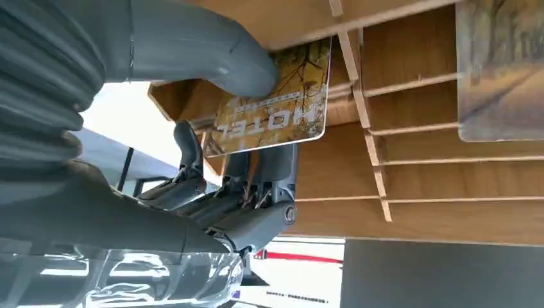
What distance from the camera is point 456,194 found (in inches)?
5.96

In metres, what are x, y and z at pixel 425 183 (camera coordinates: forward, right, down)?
(0.161, 0.089, 0.016)

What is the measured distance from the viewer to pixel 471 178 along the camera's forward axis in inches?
5.95

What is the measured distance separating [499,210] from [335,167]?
0.313ft

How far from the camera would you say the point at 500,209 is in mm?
156

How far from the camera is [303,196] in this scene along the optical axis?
0.192 meters

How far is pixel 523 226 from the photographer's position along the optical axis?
149mm

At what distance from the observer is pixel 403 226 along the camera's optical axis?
17.7cm

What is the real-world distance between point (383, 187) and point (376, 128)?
0.039 metres

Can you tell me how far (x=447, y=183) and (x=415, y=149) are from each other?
0.031 meters

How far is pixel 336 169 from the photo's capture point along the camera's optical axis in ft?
0.621

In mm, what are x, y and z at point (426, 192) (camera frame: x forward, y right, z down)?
(158, 89, 21)

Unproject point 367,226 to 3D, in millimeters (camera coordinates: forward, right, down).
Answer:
(188, 65, 48)

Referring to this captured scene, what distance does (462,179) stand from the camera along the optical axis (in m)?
0.153

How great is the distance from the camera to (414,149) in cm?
14.7

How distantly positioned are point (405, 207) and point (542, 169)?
7.0 cm
